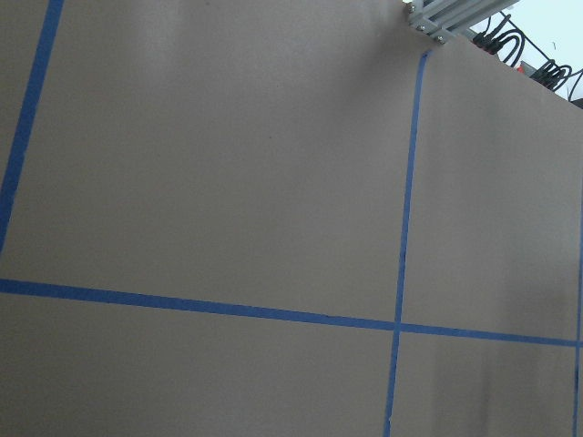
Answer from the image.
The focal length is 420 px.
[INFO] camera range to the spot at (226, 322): 15.4 in.
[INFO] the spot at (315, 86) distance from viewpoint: 18.1 in.
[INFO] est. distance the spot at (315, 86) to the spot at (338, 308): 9.5 in.
